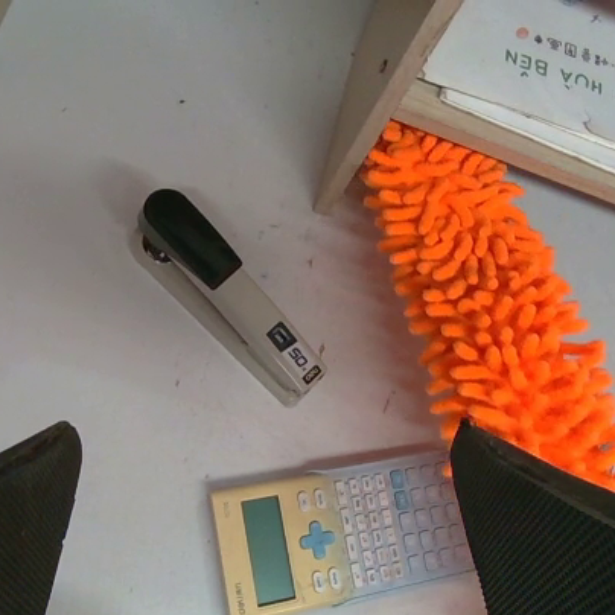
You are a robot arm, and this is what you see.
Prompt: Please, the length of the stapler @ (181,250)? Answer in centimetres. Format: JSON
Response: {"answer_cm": 14.2}

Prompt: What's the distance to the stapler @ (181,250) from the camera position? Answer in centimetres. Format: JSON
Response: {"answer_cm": 33.7}

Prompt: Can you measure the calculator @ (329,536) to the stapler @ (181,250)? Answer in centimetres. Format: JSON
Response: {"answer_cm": 18.7}

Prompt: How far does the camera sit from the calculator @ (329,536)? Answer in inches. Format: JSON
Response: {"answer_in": 13.9}

